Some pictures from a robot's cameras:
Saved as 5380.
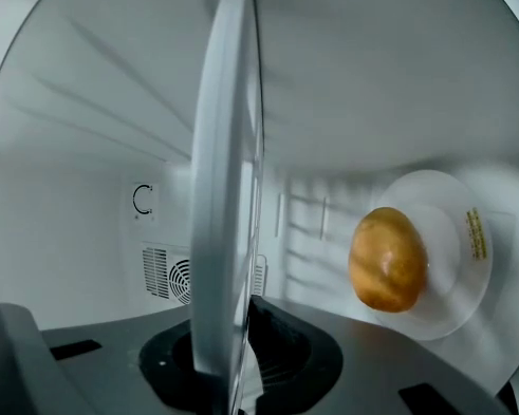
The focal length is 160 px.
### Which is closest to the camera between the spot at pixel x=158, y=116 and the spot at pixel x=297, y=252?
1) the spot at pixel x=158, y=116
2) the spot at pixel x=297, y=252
1)

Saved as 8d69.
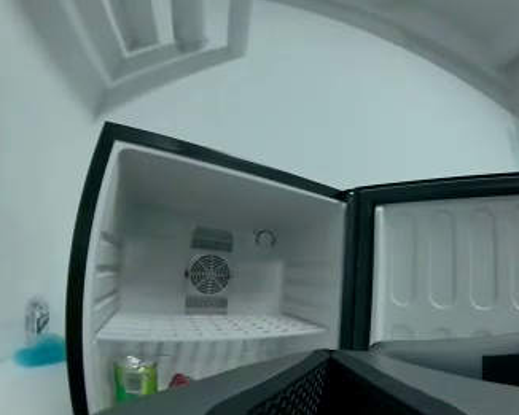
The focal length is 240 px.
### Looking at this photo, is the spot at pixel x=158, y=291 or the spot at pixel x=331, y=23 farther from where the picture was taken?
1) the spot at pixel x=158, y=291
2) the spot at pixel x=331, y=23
2)

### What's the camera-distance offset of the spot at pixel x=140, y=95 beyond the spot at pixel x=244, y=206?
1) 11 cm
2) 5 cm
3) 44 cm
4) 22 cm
3)

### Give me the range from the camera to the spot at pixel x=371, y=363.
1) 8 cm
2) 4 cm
1)

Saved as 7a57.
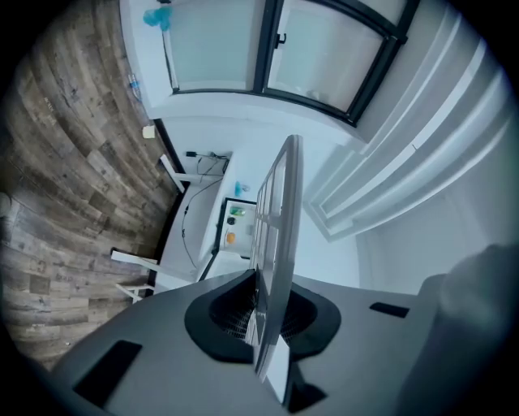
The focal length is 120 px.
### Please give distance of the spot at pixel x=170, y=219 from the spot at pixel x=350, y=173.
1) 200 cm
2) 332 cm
1)

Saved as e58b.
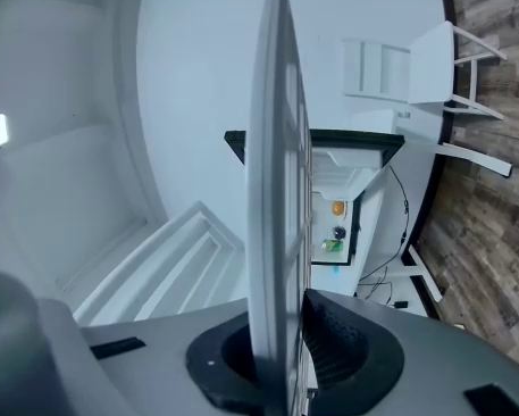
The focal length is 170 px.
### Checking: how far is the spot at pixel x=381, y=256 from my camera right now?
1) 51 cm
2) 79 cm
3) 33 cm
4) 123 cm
4)

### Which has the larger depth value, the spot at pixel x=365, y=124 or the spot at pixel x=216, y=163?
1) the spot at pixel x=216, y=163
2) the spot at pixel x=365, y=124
1)

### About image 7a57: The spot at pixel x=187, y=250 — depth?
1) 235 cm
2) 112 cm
2)

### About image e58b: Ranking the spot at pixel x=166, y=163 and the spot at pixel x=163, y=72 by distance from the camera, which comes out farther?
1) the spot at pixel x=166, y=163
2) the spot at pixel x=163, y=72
1)

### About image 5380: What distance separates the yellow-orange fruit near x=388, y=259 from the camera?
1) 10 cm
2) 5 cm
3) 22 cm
1)

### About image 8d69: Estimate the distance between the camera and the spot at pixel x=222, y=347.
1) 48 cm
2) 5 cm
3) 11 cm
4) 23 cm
1)

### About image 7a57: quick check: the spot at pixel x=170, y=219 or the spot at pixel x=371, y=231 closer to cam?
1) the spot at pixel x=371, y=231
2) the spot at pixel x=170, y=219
2)

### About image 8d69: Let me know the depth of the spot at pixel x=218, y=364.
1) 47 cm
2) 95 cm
1)

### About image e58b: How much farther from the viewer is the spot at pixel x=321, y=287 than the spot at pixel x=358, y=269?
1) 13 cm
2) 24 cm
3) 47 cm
3)

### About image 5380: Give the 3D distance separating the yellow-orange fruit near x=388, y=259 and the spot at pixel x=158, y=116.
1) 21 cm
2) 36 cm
1)

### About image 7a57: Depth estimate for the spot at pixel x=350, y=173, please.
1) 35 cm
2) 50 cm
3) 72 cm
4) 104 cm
4)

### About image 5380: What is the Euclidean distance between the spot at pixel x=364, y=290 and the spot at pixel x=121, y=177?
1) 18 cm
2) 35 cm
2)

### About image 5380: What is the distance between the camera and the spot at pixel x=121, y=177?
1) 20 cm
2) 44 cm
1)

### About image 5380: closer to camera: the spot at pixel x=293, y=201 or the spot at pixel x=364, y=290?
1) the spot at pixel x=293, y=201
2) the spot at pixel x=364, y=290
2)

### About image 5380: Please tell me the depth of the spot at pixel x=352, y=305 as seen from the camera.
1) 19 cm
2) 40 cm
1)

